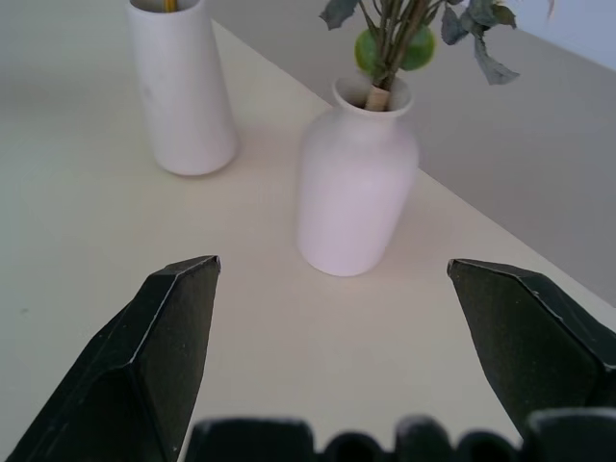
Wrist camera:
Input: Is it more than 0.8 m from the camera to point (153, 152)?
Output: No.
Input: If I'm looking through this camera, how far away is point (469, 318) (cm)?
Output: Looks like 9.3 cm.
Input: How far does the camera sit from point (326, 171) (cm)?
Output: Roughly 23.9 cm.
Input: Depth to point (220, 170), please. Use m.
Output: Close to 0.368 m.
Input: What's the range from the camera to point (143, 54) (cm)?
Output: 27.4 cm, roughly.
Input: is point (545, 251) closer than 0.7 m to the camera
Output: Yes.
